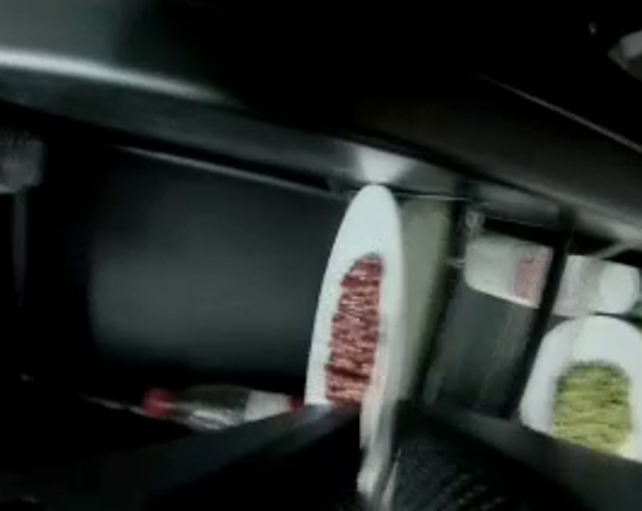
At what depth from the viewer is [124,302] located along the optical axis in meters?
0.361

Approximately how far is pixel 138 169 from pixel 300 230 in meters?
0.165

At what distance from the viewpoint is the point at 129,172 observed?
33.2cm

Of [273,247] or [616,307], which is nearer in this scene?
[616,307]

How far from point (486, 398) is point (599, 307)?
0.232 meters

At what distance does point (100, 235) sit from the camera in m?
0.345

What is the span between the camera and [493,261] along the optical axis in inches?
12.49

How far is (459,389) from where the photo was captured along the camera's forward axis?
1.284ft

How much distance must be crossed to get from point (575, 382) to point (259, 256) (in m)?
0.302

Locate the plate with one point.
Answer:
[360,307]

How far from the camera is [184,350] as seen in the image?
1.222 feet

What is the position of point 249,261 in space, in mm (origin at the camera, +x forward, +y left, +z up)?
(357, 69, -6)

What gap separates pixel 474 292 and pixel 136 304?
350 millimetres

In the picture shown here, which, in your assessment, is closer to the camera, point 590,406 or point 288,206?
point 590,406

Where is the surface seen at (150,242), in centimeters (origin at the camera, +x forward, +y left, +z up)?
(34.9, 16.6, 1.1)

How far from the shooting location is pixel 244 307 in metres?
0.366

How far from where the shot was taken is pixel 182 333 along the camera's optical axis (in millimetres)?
369
